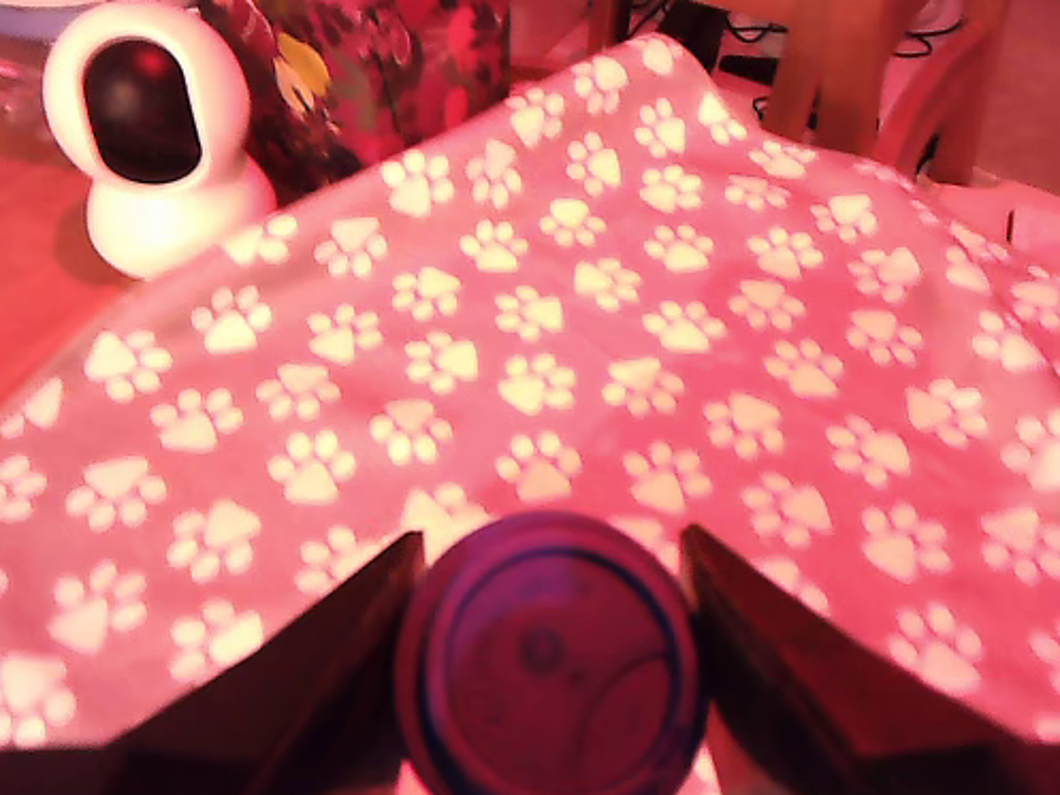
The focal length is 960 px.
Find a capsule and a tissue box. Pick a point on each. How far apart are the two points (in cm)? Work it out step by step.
Capsule: pixel (549, 672), depth ≈ 10.6 cm
Tissue box: pixel (352, 9), depth ≈ 38.5 cm
Offset across the image ≈ 18.3 cm
Depth offset = 38.5 − 10.6 = 27.9 cm
Total distance = √(offset across the image² + depth offset²) = √(18.3² + 27.9²) = 33.4 cm
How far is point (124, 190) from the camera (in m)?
0.41
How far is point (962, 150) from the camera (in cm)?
83.4
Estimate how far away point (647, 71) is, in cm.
50.4
